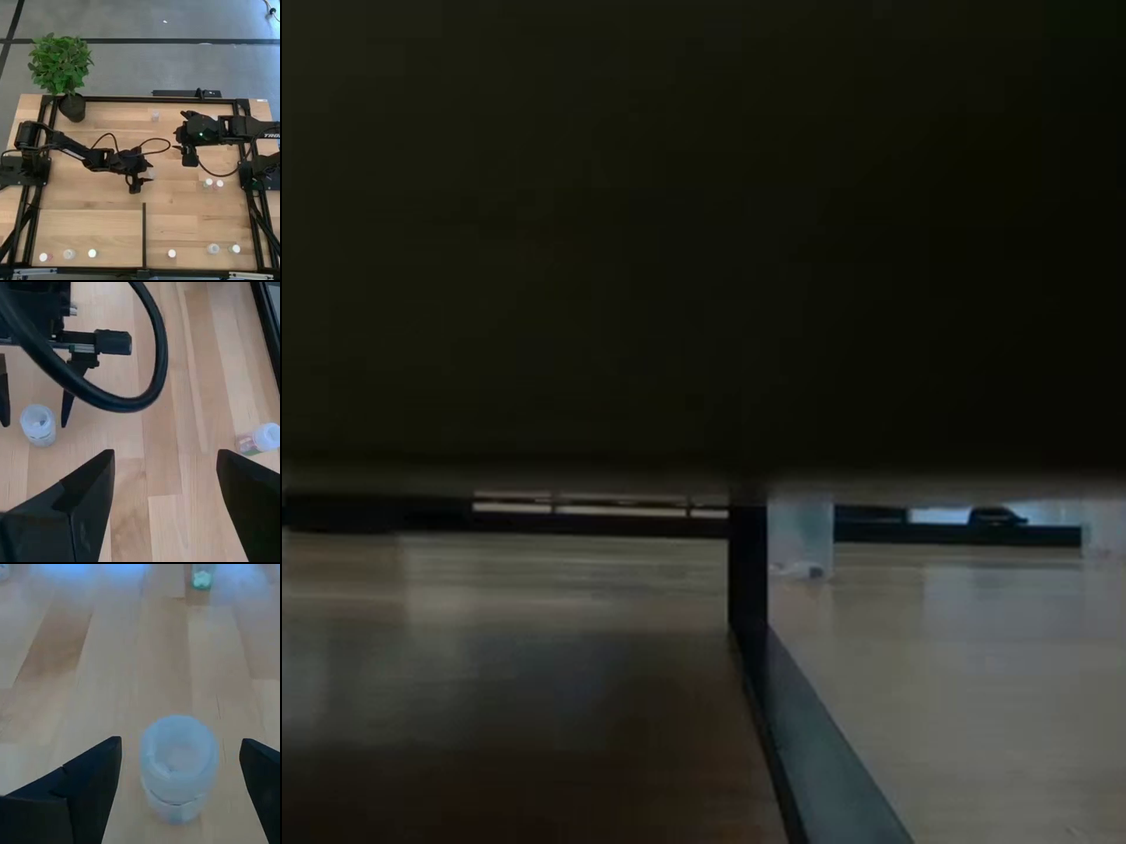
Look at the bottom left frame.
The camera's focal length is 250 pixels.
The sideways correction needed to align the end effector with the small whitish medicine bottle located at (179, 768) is 2 mm left.
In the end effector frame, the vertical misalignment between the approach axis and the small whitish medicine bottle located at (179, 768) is 1 mm down.
